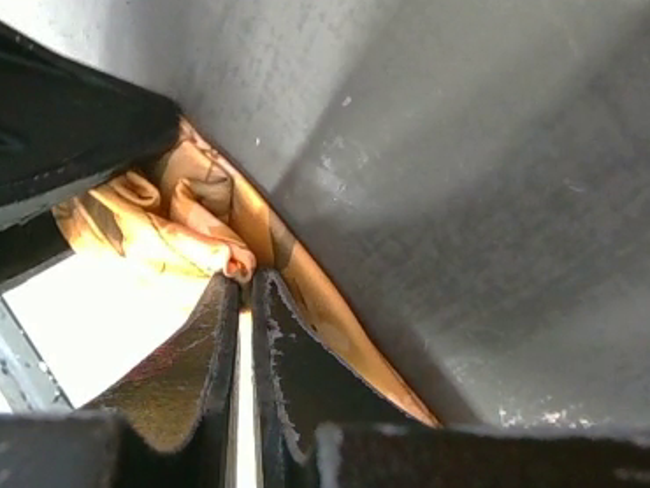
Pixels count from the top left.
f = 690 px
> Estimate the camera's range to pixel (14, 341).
It's 361 mm away.
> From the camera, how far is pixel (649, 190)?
I'd say 85 mm.
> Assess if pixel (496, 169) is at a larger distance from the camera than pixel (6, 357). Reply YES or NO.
NO.
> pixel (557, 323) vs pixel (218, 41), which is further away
Pixel (218, 41), by depth.
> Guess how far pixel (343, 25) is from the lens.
106 mm from the camera.
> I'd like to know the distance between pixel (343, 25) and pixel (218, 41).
~33 mm
